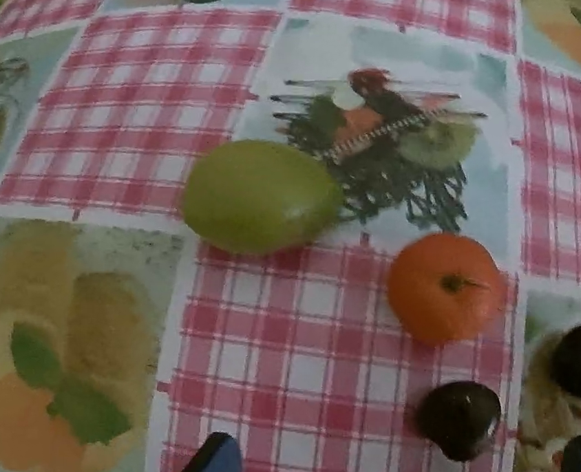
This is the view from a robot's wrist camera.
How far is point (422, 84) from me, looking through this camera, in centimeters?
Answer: 18.5
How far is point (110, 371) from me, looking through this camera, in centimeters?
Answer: 14.7
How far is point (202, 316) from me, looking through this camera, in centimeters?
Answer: 15.2
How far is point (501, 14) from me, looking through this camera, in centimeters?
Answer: 20.5
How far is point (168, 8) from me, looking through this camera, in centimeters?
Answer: 21.9
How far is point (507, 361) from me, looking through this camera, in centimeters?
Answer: 13.6
